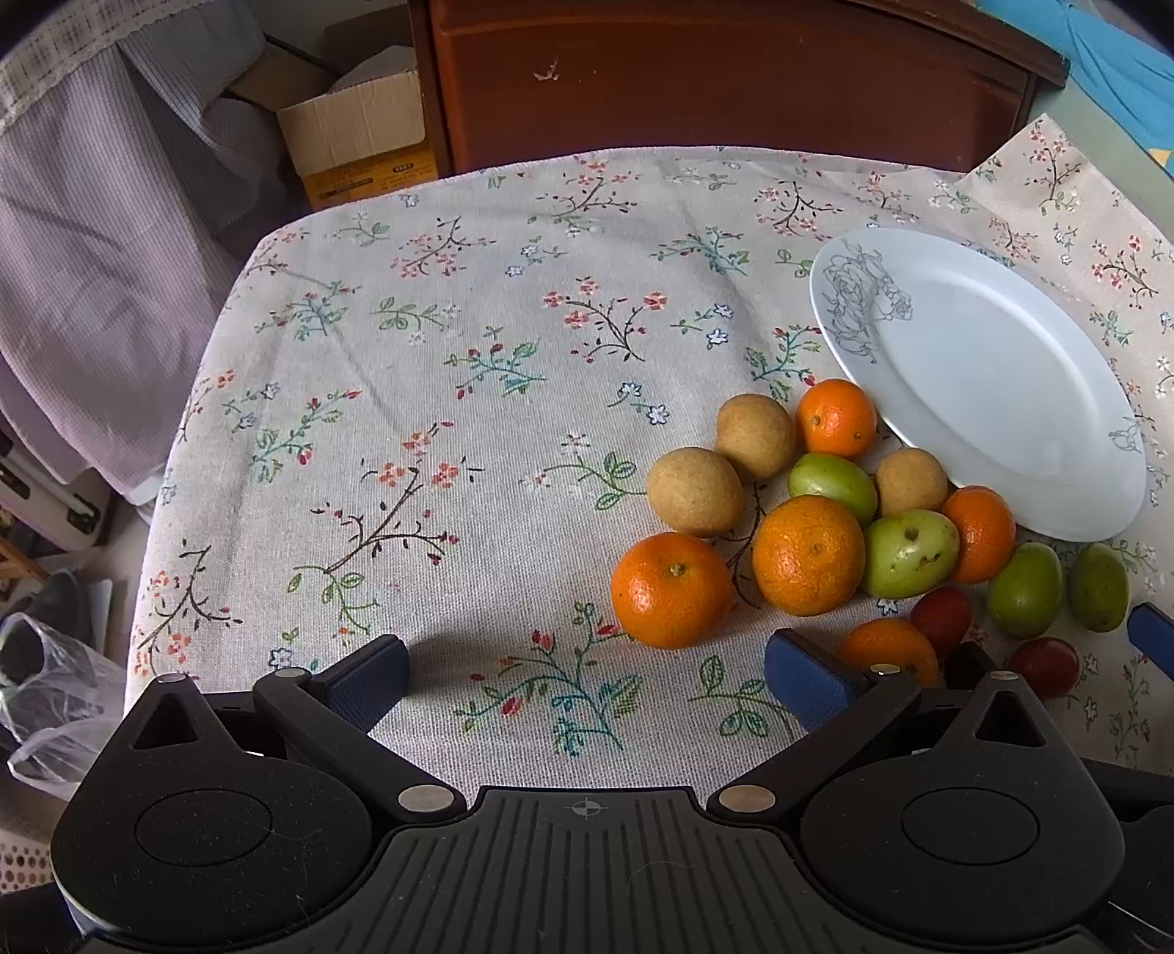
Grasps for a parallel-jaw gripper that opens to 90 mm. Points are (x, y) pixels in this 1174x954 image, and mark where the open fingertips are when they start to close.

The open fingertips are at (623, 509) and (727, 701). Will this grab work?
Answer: Yes

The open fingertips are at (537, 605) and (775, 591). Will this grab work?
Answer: No

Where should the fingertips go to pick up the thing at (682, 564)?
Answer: [[660, 511], [679, 702]]

